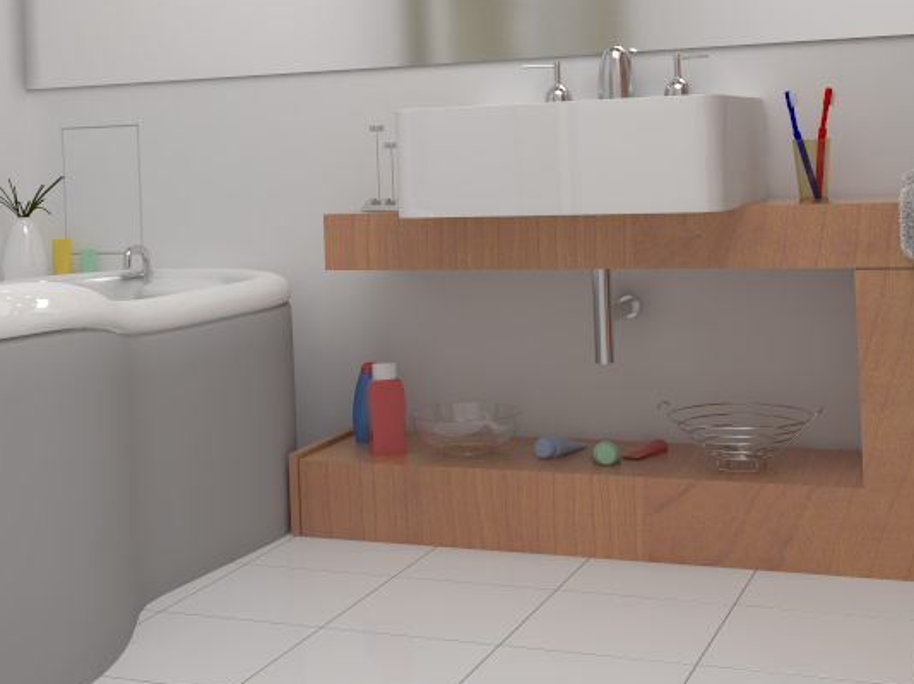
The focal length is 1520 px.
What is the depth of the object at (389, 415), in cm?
338.1
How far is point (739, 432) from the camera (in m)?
3.04
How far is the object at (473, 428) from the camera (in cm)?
335.8
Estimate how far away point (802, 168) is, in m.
3.06
